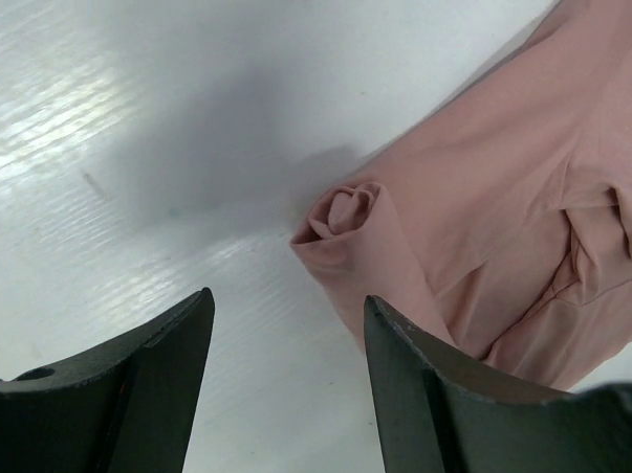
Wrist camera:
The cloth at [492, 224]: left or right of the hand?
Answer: right
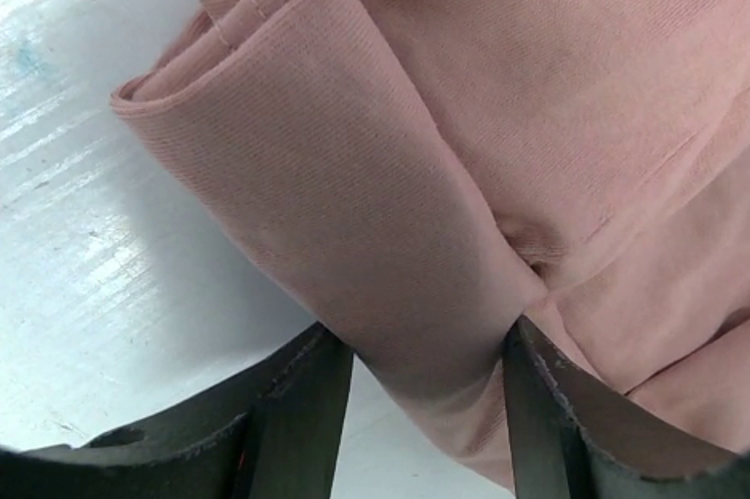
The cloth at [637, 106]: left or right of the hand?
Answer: right
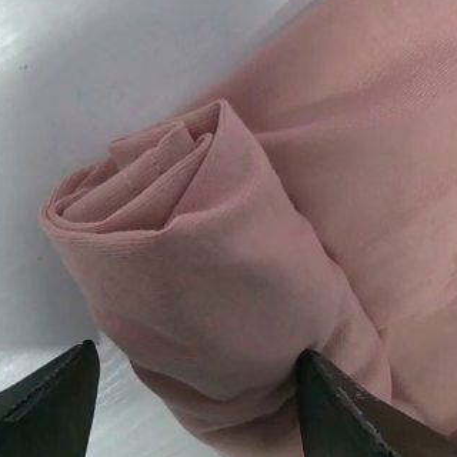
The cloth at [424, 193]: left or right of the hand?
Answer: right
